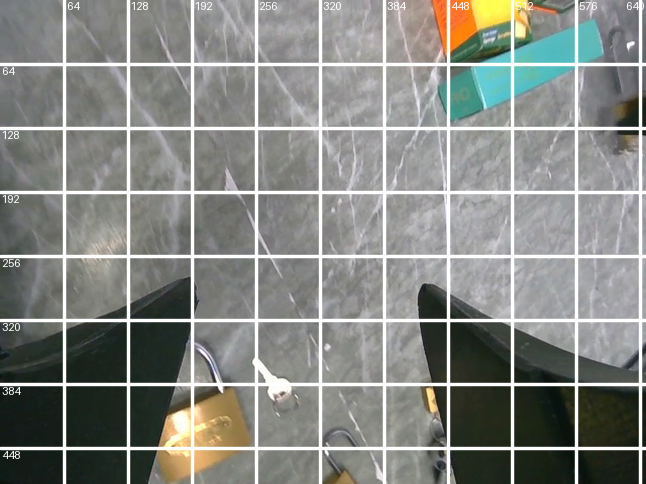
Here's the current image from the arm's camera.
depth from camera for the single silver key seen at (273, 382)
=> It's 33.2 cm away.
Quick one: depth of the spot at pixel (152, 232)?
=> I'd say 29.4 cm.
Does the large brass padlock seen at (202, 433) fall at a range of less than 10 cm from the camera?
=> no
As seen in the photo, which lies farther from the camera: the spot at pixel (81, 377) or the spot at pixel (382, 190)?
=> It would be the spot at pixel (382, 190).
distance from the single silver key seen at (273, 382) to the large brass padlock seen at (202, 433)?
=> Roughly 6.7 cm.
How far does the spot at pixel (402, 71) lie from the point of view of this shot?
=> Maybe 37.7 cm.
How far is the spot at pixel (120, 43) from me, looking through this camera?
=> The depth is 28.4 cm.
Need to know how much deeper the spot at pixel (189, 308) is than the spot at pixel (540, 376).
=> Roughly 7.7 cm.
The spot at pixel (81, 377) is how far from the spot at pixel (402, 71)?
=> roughly 37.6 cm
